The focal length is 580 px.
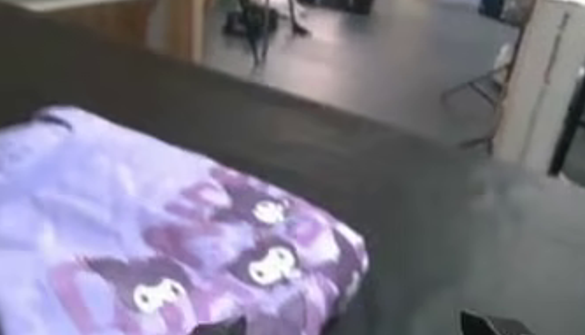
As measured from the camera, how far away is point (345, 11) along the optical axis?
16.833 feet

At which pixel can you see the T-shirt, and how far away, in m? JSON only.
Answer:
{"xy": [99, 253], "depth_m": 0.303}

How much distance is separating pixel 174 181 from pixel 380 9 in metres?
5.393

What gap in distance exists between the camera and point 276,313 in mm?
269

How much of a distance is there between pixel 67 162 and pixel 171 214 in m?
0.080

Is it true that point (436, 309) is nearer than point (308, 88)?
Yes

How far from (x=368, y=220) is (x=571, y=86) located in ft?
2.958

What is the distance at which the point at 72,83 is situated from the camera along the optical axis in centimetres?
59.0

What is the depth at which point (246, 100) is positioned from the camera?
61.4cm

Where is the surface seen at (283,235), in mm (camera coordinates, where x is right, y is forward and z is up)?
(-4, 316, -37)

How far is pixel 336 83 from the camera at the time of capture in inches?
132.04

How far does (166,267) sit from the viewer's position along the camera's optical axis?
0.295 m

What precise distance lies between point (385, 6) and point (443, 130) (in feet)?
10.294

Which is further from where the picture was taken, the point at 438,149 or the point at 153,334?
the point at 438,149

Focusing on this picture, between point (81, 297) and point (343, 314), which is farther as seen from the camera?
point (343, 314)

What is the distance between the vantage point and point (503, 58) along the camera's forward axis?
363.9cm

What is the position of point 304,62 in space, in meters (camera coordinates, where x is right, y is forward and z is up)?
(0.080, 3.618, 0.647)

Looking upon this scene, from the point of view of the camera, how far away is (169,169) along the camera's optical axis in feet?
1.204
